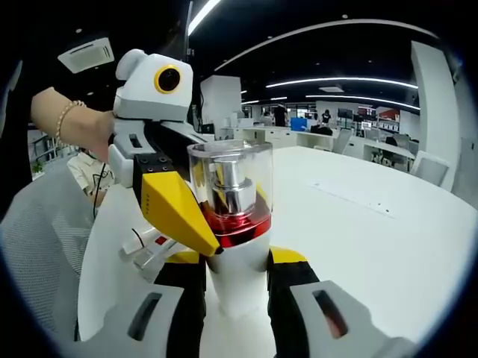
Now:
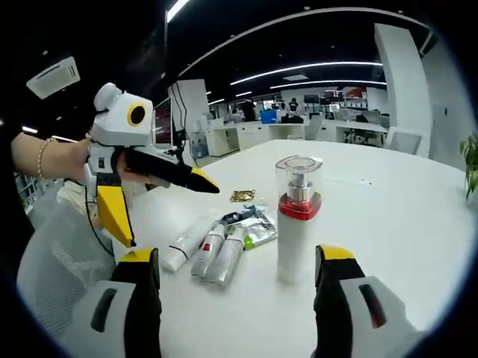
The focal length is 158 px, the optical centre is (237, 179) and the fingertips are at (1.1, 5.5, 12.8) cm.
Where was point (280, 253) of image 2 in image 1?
[216, 278]
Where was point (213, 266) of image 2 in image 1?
[156, 262]
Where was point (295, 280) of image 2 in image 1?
[239, 314]
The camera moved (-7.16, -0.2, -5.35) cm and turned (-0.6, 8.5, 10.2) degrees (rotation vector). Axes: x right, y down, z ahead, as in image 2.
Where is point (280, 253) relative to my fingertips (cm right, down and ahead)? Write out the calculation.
Match in image 1: (216, 278)
Lens distortion: large, but it has little effect on this depth
Without the rotation = (216, 278) rotated by (0.6, -8.5, -10.2) degrees = (210, 282)
Disparity in x = 210 - 280 = -70 px
Pixels from centre = 210 - 237 = -27 px
Depth = (focal length * move right - pixels from centre * move ahead) / disparity = (158 * (-7.16) - (-27) * (-5.35)) / (-70) = (-1131.28 - 144.45) / (-70) = -1275.73 / (-70) = 18.2 cm
Right of the camera ≈ 5.5 cm
Down from the camera ≈ 9.6 cm
Offset = (right, down, depth) - fingertips = (5.5, 9.6, 18.2) - (1.1, 5.5, 12.8) = (4.4, 4.1, 5.4) cm
If I closed now, would that point be between the fingertips? no
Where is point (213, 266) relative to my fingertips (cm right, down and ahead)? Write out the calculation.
Match in image 1: (156, 262)
Lens distortion: too large to triangulate
Estimated depth ≈ 19.9 cm
Right of the camera ≈ -3.3 cm
Down from the camera ≈ 12.4 cm
Offset = (right, down, depth) - fingertips = (-3.3, 12.4, 19.9) - (1.1, 5.5, 12.8) = (-4.4, 6.9, 7.1) cm
If I closed now, would that point be between the fingertips? no
